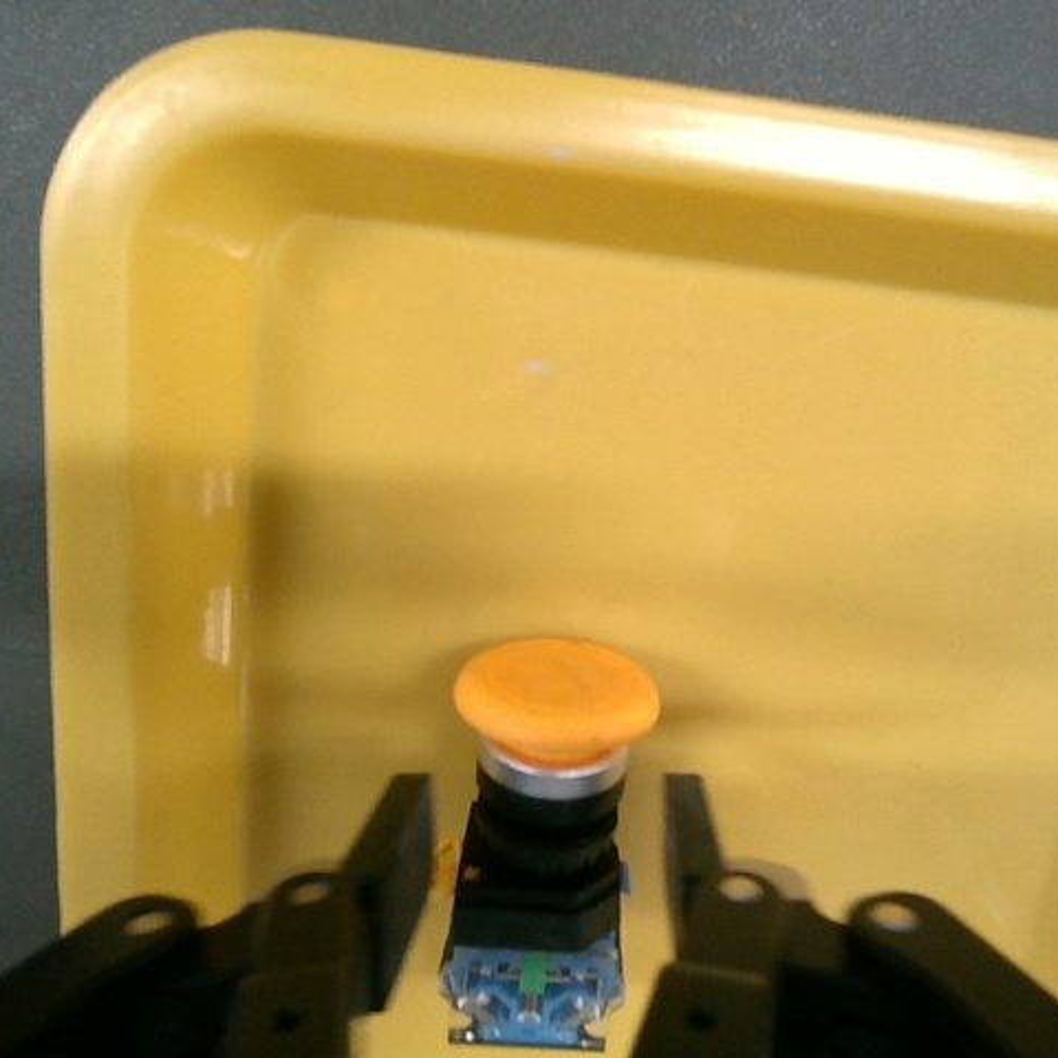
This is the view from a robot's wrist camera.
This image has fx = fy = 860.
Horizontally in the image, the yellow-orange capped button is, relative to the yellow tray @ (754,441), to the left.
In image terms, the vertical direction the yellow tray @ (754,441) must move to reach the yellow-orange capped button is down.
